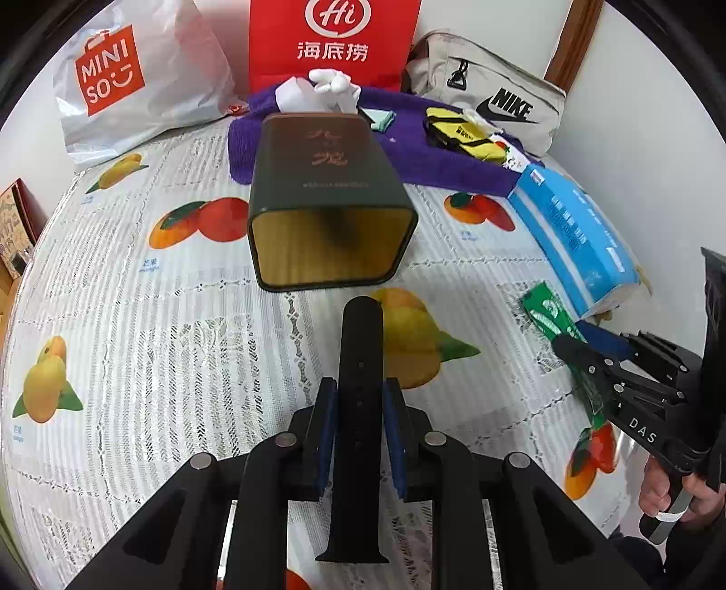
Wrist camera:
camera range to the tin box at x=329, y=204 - 11.1 centimetres
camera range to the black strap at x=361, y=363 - 13.0 centimetres
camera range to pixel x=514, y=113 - 33.5 centimetres
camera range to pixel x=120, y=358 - 11.7 centimetres
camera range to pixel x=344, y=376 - 12.6 centimetres
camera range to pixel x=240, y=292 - 15.3 centimetres
